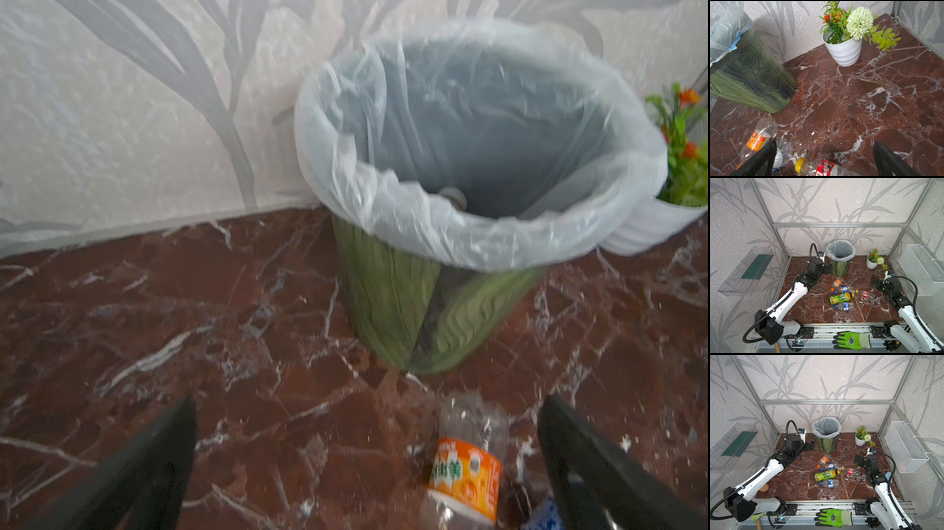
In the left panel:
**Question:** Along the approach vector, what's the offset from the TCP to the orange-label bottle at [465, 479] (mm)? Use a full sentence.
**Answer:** The approach depth from the fingertips to the orange-label bottle at [465, 479] is about 104 mm.

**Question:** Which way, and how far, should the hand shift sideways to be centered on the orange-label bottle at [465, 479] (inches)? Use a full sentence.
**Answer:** Measured left/right from the fingertips, the orange-label bottle at [465, 479] sits 3.3 in right.

